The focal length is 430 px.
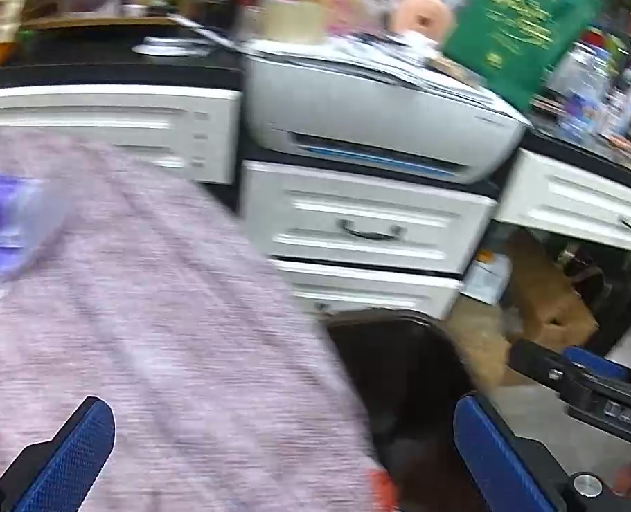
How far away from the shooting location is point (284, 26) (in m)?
0.545

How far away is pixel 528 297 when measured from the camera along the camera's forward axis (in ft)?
3.475

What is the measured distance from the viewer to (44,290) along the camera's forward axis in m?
0.223

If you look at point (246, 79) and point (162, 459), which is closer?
point (162, 459)

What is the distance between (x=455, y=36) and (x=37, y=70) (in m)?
0.700

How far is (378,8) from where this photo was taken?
66.9cm

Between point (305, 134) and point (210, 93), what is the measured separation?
0.145 m

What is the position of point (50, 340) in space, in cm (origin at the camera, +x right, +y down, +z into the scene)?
(-14.5, 4.5, 19.7)

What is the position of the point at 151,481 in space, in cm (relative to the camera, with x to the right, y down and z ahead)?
(-7.0, 9.7, 15.5)

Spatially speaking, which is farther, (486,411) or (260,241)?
(260,241)

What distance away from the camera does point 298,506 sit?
16.2 centimetres

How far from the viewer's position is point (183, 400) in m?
0.192

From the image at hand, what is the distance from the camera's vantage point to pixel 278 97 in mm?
541

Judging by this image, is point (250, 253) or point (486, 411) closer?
point (486, 411)

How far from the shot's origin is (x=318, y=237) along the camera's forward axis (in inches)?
28.46

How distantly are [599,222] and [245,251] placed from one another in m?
0.813

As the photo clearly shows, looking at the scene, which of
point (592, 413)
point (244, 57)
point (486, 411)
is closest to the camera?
point (486, 411)

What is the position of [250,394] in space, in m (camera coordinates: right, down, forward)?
(-0.032, 0.069, 0.203)

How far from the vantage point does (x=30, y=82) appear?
494 millimetres

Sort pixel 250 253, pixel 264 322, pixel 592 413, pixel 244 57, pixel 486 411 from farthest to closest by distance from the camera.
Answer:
pixel 244 57, pixel 250 253, pixel 264 322, pixel 592 413, pixel 486 411

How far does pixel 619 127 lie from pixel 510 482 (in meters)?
1.204

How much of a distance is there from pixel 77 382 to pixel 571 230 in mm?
886

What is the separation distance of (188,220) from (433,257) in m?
0.566
